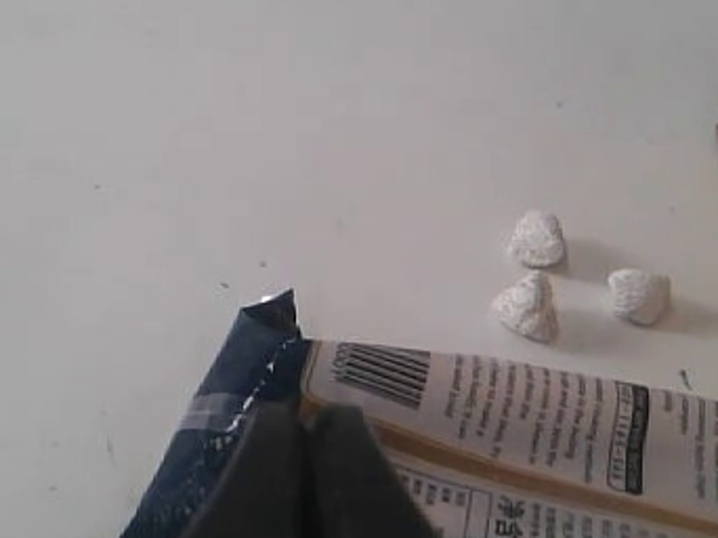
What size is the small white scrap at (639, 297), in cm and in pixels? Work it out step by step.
Real size ≈ 1.7 cm
Edges: (639, 270), (639, 324)
Size in the image = 324 − 270 = 54 px
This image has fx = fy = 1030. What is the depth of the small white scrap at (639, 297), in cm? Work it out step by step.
Depth = focal length × real size / size in the image = 1030 × 1.7 / 54 = 32.4 cm
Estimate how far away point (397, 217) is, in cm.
35.1
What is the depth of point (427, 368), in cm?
25.4
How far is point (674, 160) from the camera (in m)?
0.389
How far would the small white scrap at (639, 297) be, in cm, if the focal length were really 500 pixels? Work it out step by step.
Depth = focal length × real size / size in the image = 500 × 1.7 / 54 = 15.7 cm
